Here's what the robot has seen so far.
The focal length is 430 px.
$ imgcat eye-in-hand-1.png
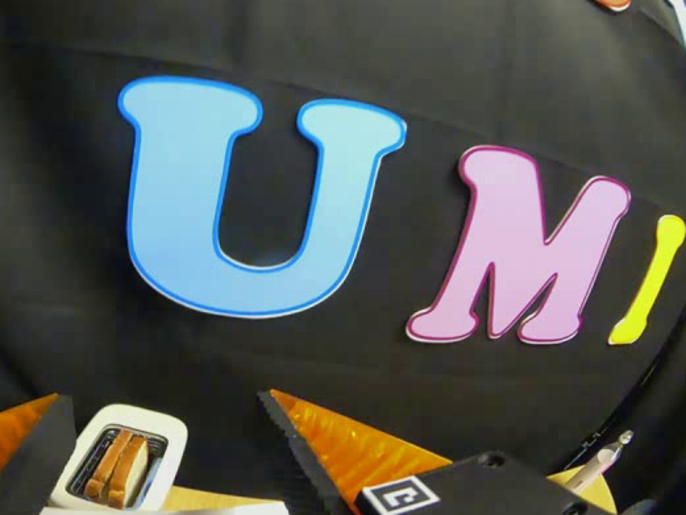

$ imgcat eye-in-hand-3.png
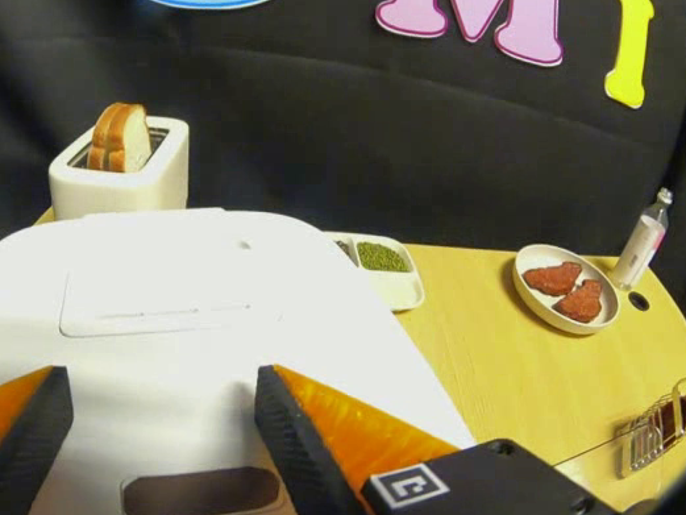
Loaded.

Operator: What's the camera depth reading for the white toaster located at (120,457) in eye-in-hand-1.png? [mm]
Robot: about 353 mm
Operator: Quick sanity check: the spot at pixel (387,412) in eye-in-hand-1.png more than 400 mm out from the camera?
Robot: yep
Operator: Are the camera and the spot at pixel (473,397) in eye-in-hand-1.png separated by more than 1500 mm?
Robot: nope
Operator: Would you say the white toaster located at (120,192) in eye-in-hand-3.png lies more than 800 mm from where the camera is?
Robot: nope
